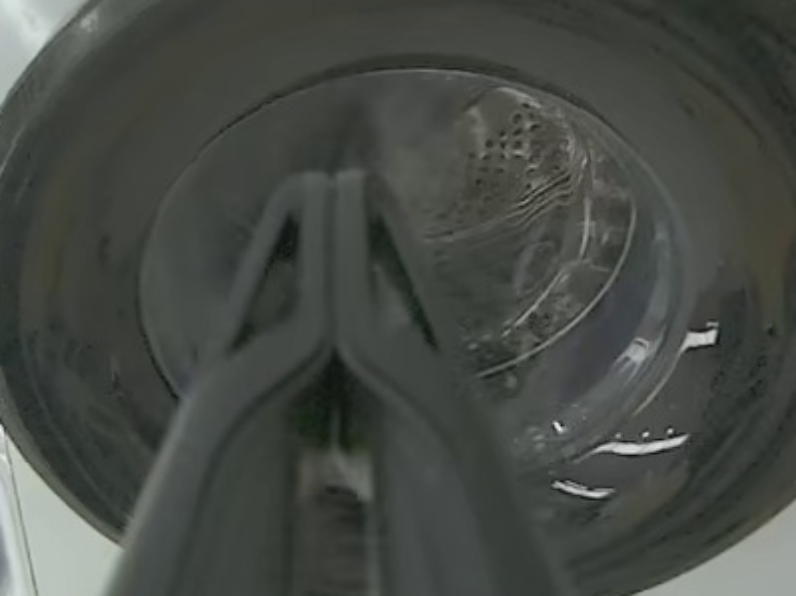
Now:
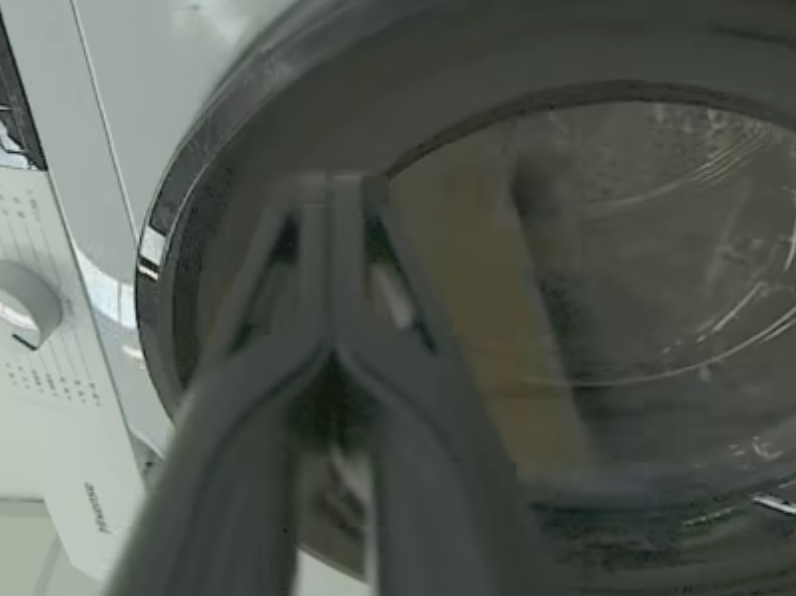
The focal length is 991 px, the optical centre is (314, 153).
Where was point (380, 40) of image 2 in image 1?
out of view
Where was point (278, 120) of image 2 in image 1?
[107, 69]
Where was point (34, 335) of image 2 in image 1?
out of view
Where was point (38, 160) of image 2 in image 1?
out of view
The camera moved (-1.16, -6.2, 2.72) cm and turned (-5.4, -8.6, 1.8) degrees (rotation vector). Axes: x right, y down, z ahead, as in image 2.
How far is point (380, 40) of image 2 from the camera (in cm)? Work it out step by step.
Match in image 1: out of view, so can't triangulate
Estimated depth ≈ 37.7 cm
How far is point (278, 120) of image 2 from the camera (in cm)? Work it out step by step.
Match in image 1: (107, 69)
Lens distortion: small
Without the rotation = (107, 69) rotated by (5.4, 8.6, -1.8) degrees = (253, -19)
Parallax in y = -19 - 120 = -139 px
Pixels from centre = -19 - 153 = -172 px
Depth = (focal length · move down - pixels from centre · move ahead) / parallax = (991 · (-6.2) - (-172) · 2.72) / (-139) = (-6144.2 - (-467.84)) / (-139) = -5676.36 / (-139) = 40.8 cm
